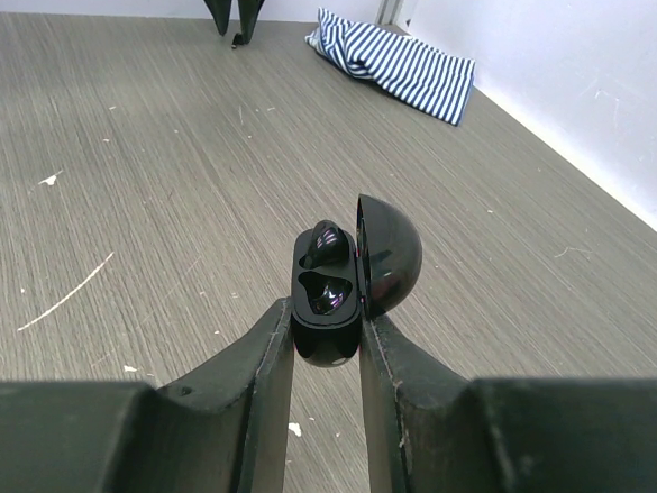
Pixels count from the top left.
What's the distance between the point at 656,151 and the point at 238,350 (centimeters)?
62.4
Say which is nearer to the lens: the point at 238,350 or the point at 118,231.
point at 238,350
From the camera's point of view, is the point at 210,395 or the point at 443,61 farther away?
point at 443,61
